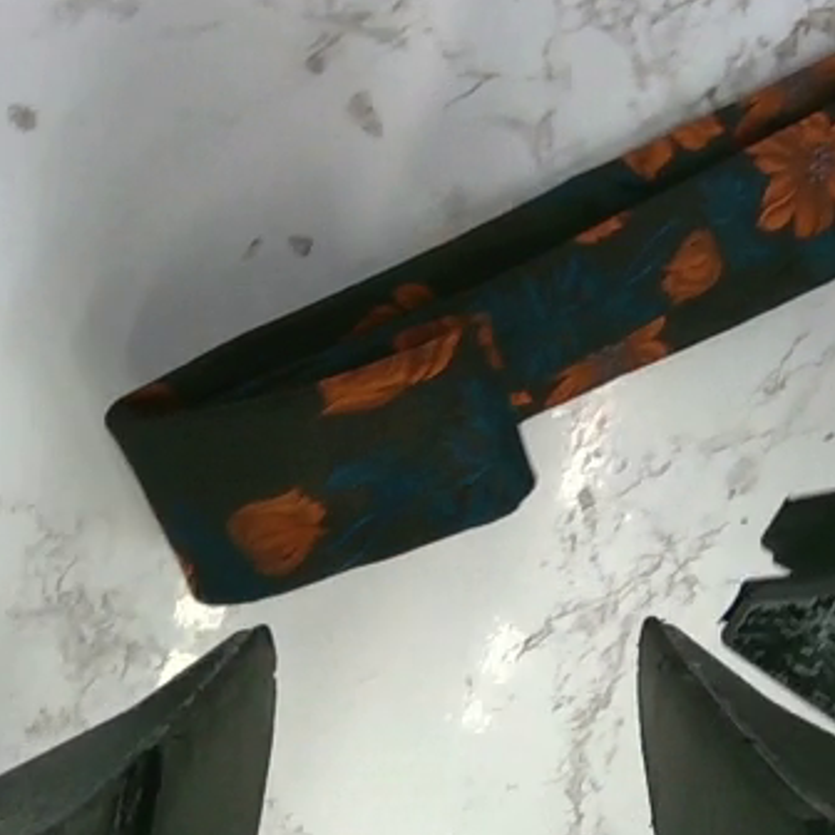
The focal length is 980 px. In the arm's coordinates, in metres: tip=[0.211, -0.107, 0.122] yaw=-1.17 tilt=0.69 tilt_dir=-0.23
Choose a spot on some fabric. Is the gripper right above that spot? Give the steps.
Fabric: pixel (339, 438)
Where the gripper would land: (325, 526)
Gap right in the picture ≈ 0.004 m
Gap up in the picture ≈ 0.019 m
Picture right, in the arm's axes = (cos(yaw), sin(yaw)) = (cos(-1.17), sin(-1.17)) = (0.390, -0.921)
Picture up, in the arm's axes = (-sin(yaw), cos(yaw)) = (0.921, 0.390)
Move = gap right * picture right + gap up * picture up = 0.004 * (0.390, -0.921) + 0.019 * (0.921, 0.390) = (0.019, 0.004) m
Target = tip + move = (0.211, -0.107) + (0.019, 0.004) = (0.230, -0.103) m
Length of the move = sqrt(0.019^2 + 0.004^2) = 0.019 m
Lined up (within 0.02 m)? 0.019 < 0.02, so yes
